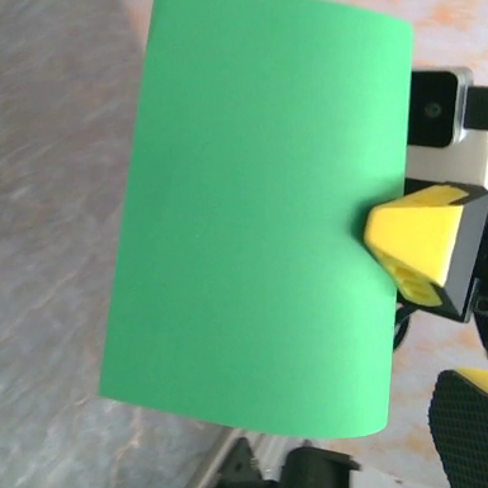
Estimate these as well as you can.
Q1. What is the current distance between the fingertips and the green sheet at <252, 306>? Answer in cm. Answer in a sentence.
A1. The green sheet at <252, 306> is 11.2 cm away.

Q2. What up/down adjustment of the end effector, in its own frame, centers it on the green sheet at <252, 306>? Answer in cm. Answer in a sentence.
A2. Move the gripper 5.4 cm down.

